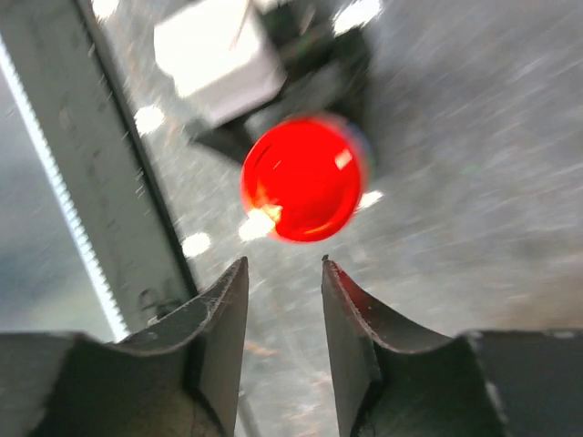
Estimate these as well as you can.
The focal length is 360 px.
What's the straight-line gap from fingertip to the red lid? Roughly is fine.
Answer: around 5 cm
